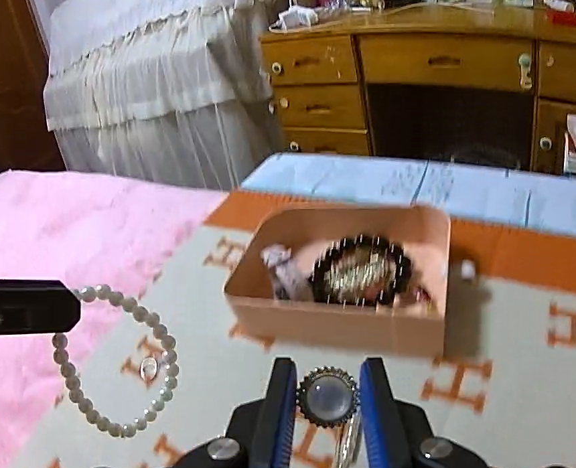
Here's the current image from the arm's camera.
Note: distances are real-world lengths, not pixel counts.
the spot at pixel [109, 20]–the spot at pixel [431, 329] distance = 1934 mm
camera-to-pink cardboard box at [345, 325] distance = 290 mm
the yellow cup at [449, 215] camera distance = No yellow cup visible
